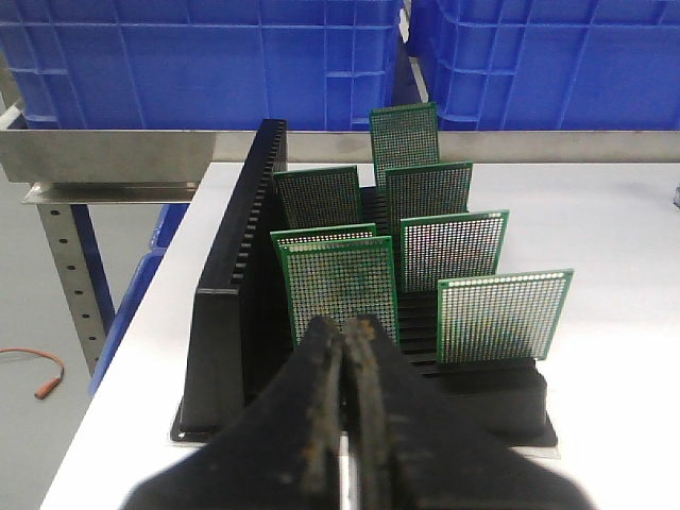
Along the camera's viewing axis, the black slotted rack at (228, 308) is 0.24 m out.
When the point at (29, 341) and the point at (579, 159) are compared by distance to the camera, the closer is the point at (579, 159).
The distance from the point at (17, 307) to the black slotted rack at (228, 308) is 1.57 m.
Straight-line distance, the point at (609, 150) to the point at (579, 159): 0.03 m.
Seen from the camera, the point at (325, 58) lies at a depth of 0.54 m.
